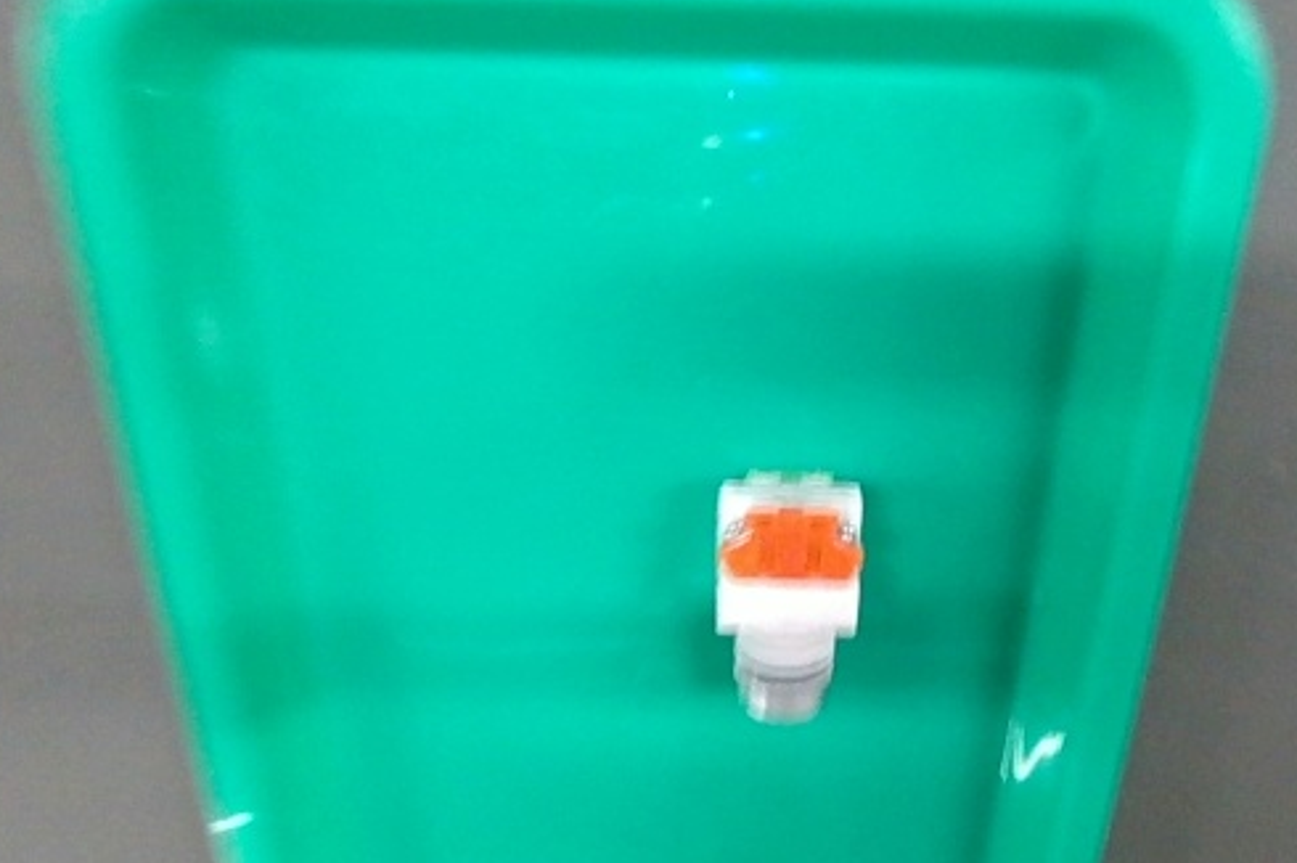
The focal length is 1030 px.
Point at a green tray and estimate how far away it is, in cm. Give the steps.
Position in the image: (485, 247)
Edges: (136, 505), (1181, 505)
Size in the image = 1181 − 136 = 1045 px
True size ≈ 26.3 cm
Distance = focal length × true size ÷ size in the image = 1030 × 26.3 ÷ 1045 = 25.9 cm
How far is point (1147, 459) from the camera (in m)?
0.245
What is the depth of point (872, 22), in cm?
22.0
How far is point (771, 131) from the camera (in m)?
0.243
